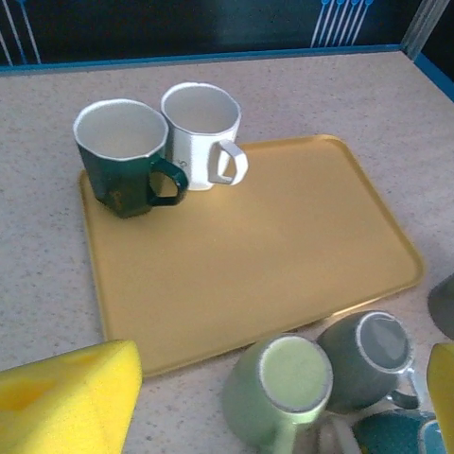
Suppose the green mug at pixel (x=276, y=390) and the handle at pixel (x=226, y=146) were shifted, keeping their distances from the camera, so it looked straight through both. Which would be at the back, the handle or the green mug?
the handle
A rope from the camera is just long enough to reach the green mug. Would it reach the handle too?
no
